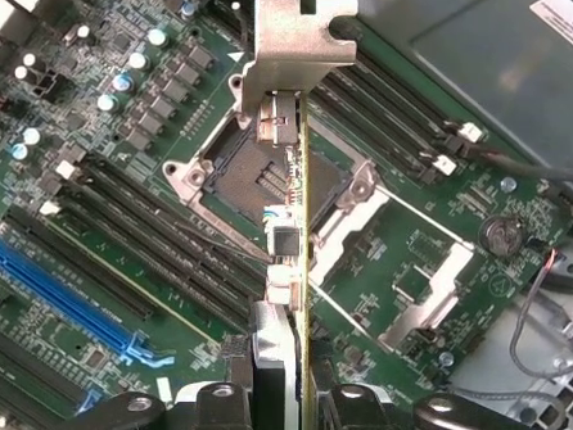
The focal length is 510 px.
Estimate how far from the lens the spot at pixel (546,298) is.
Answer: Close to 30.7cm.
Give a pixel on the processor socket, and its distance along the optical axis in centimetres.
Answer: (246,164), 25.9cm
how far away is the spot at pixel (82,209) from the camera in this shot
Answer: Roughly 25.1cm.
